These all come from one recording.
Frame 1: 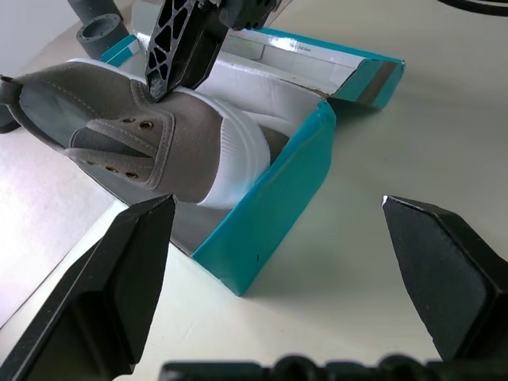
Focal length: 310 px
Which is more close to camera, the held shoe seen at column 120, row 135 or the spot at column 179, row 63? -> The held shoe seen at column 120, row 135
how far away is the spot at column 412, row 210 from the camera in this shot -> 8.6 cm
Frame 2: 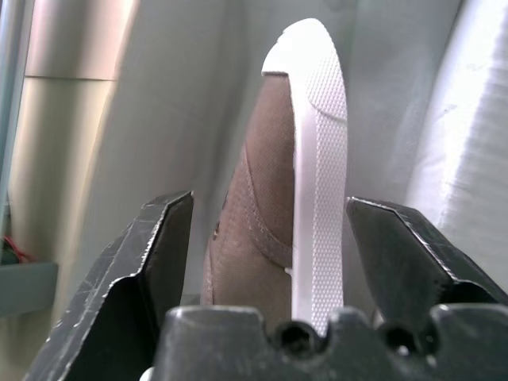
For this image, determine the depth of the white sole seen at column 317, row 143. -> 9.8 cm
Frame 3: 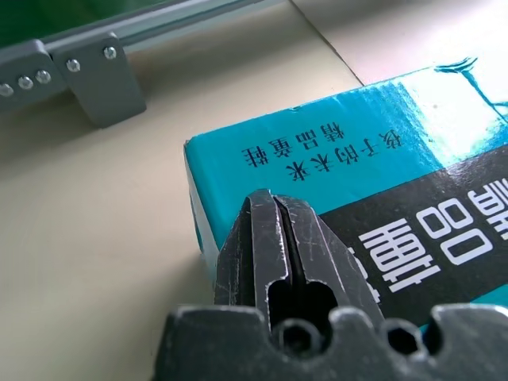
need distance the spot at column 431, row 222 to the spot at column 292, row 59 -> 20.5 cm
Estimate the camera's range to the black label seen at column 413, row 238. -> 10.9 cm
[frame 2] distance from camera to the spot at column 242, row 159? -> 12.5 cm
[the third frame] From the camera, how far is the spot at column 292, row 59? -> 27.1 cm
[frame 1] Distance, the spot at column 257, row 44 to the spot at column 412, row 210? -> 30.8 cm
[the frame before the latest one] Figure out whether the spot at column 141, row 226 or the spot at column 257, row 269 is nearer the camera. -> The spot at column 141, row 226
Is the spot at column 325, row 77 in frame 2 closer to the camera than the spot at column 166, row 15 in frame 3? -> Yes
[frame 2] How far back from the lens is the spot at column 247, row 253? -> 11.8 cm
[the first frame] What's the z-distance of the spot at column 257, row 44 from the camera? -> 34.2 cm
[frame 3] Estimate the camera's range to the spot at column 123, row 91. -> 21.5 cm
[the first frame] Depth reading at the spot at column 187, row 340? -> 21.2 cm
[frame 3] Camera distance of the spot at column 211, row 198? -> 11.2 cm
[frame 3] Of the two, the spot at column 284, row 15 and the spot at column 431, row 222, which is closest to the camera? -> The spot at column 431, row 222
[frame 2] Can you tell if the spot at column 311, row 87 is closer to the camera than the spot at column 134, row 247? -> No
